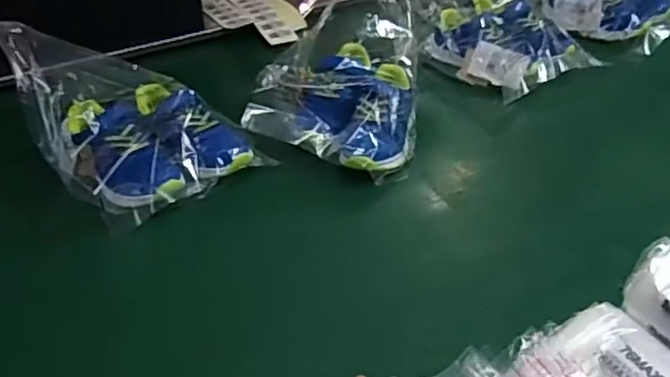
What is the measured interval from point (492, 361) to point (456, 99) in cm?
47.7

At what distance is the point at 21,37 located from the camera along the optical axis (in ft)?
2.474

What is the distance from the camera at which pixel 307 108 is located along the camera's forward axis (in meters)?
0.763

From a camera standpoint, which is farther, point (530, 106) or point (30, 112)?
point (530, 106)

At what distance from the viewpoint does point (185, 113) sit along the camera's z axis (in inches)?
29.60

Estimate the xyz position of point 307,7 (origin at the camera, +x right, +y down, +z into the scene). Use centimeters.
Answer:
(-3.9, -26.0, 91.8)

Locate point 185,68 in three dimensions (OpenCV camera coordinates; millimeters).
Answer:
(-238, -192, 1029)

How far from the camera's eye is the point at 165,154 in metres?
0.714

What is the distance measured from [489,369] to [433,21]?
620mm

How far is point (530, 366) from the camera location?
0.459 metres

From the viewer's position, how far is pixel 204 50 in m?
1.036

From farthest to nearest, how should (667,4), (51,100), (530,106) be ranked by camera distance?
(667,4)
(530,106)
(51,100)

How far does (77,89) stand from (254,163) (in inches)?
11.30

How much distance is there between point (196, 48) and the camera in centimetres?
103.1

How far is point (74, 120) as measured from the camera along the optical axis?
0.739 m

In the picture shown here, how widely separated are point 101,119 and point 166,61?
13.03 inches

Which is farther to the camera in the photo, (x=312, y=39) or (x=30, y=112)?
(x=312, y=39)

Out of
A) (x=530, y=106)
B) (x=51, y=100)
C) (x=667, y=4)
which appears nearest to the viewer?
(x=51, y=100)

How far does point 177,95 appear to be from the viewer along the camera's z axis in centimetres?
76.6

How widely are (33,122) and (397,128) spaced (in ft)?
1.382

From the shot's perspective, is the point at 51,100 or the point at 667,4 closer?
the point at 51,100

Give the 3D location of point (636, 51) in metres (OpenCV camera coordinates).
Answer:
(0.473, -0.215, 0.975)

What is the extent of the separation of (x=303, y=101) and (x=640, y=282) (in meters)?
0.433
